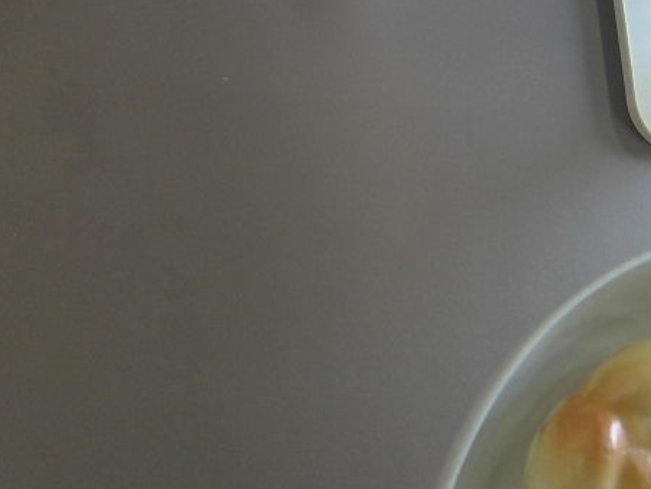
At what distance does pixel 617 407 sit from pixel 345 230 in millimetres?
217

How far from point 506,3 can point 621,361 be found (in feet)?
1.042

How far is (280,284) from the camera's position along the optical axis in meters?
0.352

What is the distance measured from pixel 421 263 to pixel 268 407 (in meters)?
0.116

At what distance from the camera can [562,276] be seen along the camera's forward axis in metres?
0.412

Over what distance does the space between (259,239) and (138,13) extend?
0.132 metres

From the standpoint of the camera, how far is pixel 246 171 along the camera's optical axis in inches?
13.91

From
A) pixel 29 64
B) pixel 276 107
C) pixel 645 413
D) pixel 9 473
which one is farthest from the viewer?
pixel 276 107

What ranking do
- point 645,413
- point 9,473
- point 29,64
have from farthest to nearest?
point 29,64, point 9,473, point 645,413

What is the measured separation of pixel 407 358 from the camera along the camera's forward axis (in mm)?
371

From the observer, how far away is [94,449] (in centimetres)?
31.4

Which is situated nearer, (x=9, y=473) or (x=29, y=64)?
(x=9, y=473)

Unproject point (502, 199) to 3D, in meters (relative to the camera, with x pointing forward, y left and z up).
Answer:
(0.404, -0.108, 0.028)

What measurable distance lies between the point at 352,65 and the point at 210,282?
148 millimetres

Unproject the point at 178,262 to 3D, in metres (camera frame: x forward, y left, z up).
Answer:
(0.336, 0.073, -0.009)

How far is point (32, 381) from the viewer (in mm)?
309

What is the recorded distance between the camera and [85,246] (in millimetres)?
323

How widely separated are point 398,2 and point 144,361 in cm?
25.1

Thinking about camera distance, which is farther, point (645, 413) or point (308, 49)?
point (308, 49)

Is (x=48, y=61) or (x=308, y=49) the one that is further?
(x=308, y=49)

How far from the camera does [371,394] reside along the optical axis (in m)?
0.361

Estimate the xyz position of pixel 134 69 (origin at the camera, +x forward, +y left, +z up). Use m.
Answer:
(0.340, 0.097, 0.089)

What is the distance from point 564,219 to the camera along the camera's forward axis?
1.369 ft
